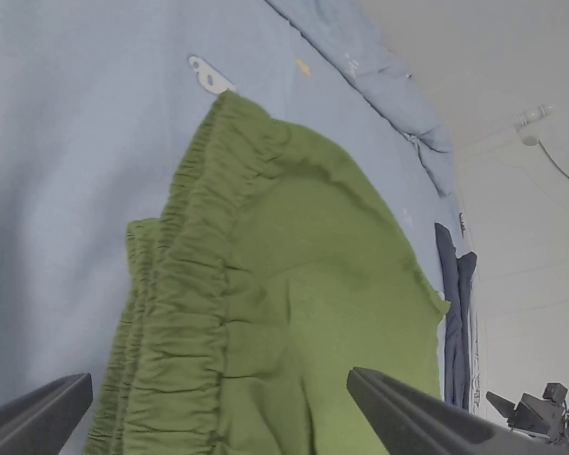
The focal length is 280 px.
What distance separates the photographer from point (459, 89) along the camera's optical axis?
1.449 metres

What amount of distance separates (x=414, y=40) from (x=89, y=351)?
70.00 inches

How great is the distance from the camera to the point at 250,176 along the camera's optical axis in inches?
4.36

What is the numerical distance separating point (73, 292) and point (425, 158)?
890mm

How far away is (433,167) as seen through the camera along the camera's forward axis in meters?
0.803

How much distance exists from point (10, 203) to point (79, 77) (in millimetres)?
84

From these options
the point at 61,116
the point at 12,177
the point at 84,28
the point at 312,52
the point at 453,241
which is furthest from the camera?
the point at 453,241

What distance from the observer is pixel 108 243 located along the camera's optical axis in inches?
4.35

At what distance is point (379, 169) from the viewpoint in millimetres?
447

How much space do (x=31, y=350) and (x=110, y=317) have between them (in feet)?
0.119

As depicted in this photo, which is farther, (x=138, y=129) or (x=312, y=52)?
(x=312, y=52)

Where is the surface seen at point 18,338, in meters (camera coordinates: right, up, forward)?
(-0.098, -0.042, 0.070)

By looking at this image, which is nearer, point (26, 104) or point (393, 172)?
point (26, 104)

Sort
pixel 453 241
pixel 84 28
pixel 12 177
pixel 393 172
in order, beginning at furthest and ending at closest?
1. pixel 453 241
2. pixel 393 172
3. pixel 84 28
4. pixel 12 177

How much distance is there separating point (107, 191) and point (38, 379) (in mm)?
91

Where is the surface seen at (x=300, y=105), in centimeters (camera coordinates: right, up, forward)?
(2.1, 13.4, 30.1)

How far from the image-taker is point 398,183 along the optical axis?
20.12 inches

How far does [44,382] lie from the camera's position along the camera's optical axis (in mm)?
72

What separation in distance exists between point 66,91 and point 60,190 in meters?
0.059

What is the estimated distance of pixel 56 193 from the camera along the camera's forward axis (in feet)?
0.317

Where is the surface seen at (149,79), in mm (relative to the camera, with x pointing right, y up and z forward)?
(-83, 98, 155)

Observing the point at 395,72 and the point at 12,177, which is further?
the point at 395,72

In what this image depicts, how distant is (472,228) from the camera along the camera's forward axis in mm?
1087
